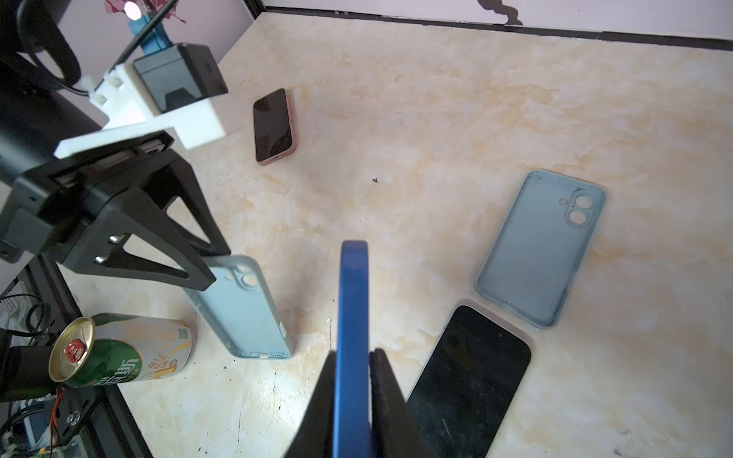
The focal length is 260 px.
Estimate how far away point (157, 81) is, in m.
0.134
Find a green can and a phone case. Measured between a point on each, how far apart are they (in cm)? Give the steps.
Green can: at (110, 349), depth ~ 25.6 cm
Phone case: at (540, 245), depth ~ 26.3 cm
Gap in the image plane ~ 44.5 cm
Depth gap = 26.3 - 25.6 = 0.7 cm
Distance = sqrt(gap in the image plane**2 + depth gap**2) = sqrt(44.5**2 + 0.7**2) = 44.5 cm
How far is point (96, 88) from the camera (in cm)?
14.9
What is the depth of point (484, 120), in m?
0.343
